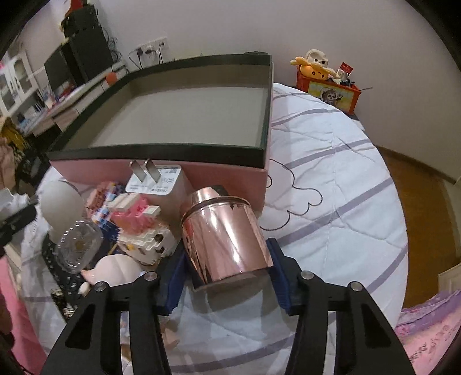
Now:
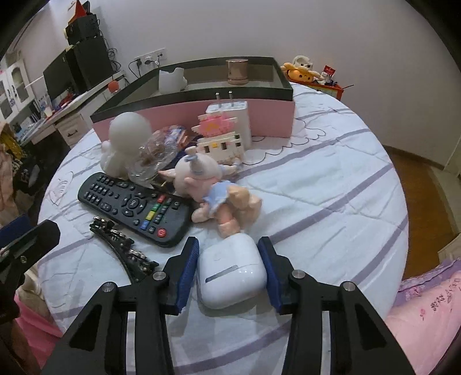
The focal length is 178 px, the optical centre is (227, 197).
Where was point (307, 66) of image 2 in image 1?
[322, 62]
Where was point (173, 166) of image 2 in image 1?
[94, 266]
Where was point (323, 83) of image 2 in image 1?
[338, 82]
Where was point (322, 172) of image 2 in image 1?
hidden
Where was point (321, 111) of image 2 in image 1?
[327, 148]
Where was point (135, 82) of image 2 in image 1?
[101, 96]
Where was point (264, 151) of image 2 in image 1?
hidden
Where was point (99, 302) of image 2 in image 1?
on the gripper
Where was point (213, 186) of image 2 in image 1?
hidden
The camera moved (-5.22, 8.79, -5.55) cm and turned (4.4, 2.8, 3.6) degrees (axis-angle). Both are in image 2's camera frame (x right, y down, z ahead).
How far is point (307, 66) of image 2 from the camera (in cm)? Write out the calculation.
Match in image 1: (322, 62)
Lens distortion: too large to triangulate
Depth by eye ≈ 66.5 cm
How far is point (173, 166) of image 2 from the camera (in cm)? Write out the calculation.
Match in image 1: (94, 266)
Lens distortion: too large to triangulate
Depth by eye ≈ 14.4 cm
